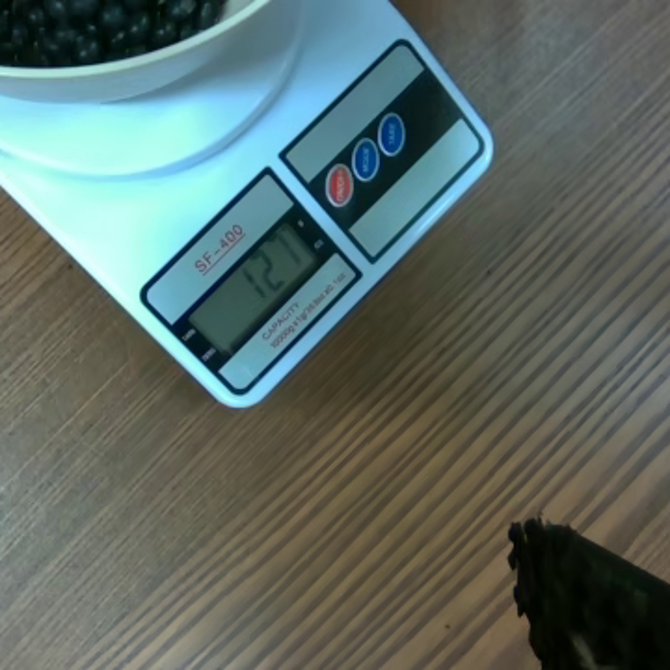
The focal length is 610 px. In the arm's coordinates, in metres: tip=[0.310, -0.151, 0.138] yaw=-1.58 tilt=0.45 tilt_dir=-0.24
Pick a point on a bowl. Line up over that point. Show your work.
Bowl: pixel (120, 80)
Going straight down, the gripper lands at: (209, 413)
Error right in the picture ≈ -0.026 m
Error up in the picture ≈ 0.094 m
Picture right, in the arm's axes = (cos(yaw), sin(yaw)) = (cos(-1.58), sin(-1.58)) = (-0.009, -1.000)
Picture up, in the arm's axes = (-sin(yaw), cos(yaw)) = (1.000, -0.009)
Move = error right × picture right + error up × picture up = -0.026 × (-0.009, -1.000) + 0.094 × (1.000, -0.009) = (0.094, 0.025) m
New position = tip + move = (0.310, -0.151) + (0.094, 0.025) = (0.404, -0.126) m
Length of the move = √(0.094² + 0.025²) = 0.097 m
Lined up before moving (within 0.02 m)? 0.097 ≥ 0.02, so no
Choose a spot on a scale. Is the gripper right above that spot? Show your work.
Scale: pixel (239, 192)
Going straight down, the gripper lands at: (209, 413)
Error right in the picture ≈ 0.009 m
Error up in the picture ≈ 0.084 m
Picture right, in the arm's axes = (cos(yaw), sin(yaw)) = (cos(-1.58), sin(-1.58)) = (-0.009, -1.000)
Picture up, in the arm's axes = (-sin(yaw), cos(yaw)) = (1.000, -0.009)
Move = error right × picture right + error up × picture up = 0.009 × (-0.009, -1.000) + 0.084 × (1.000, -0.009) = (0.084, -0.010) m
New position = tip + move = (0.310, -0.151) + (0.084, -0.010) = (0.394, -0.161) m
Length of the move = √(0.084² + (-0.010)²) = 0.085 m
Lined up (within 0.02 m)? 0.085 ≥ 0.02, so no
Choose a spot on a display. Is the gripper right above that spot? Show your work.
Display: pixel (276, 268)
Going straight down, the gripper lands at: (209, 413)
Error right in the picture ≈ 0.024 m
Error up in the picture ≈ 0.057 m
Picture right, in the arm's axes = (cos(yaw), sin(yaw)) = (cos(-1.58), sin(-1.58)) = (-0.009, -1.000)
Picture up, in the arm's axes = (-sin(yaw), cos(yaw)) = (1.000, -0.009)
Move = error right × picture right + error up × picture up = 0.024 × (-0.009, -1.000) + 0.057 × (1.000, -0.009) = (0.057, -0.025) m
New position = tip + move = (0.310, -0.151) + (0.057, -0.025) = (0.367, -0.176) m
Length of the move = √(0.057² + (-0.025)²) = 0.062 m
Lined up (within 0.02 m)? 0.062 ≥ 0.02, so no
